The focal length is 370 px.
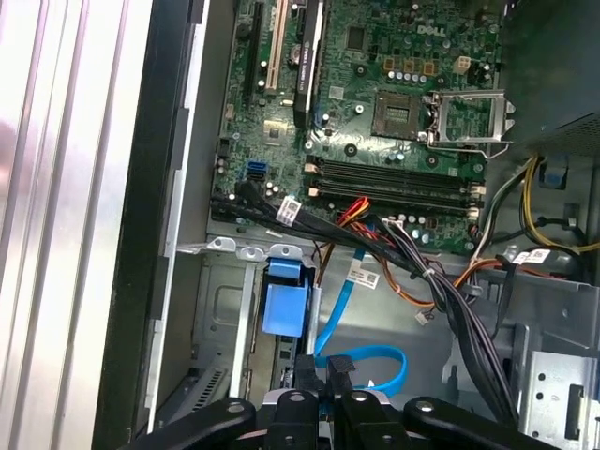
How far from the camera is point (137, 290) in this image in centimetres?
18.2

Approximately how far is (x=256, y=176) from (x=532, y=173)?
9.54 inches

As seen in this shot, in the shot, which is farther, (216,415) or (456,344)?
(456,344)

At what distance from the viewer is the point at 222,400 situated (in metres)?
0.109

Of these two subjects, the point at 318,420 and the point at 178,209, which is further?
the point at 178,209

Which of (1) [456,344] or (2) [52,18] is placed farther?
(2) [52,18]

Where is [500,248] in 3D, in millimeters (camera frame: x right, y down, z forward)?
(189, 19, 346)

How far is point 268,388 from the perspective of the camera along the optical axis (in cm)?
20.1

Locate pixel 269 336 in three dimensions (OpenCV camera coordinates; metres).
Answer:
(-0.015, 0.058, 0.201)

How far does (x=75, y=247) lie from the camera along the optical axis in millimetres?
361

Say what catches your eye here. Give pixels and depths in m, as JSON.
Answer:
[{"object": "motherboard", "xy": [375, 104], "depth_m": 0.341}]

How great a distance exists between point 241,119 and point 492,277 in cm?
25.5

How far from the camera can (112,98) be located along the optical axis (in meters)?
0.363

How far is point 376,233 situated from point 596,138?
0.173 meters

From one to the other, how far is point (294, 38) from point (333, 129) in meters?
0.092

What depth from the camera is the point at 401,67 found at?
0.343 meters

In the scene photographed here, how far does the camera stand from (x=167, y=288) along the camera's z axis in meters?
0.189

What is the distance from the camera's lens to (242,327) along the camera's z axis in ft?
0.658
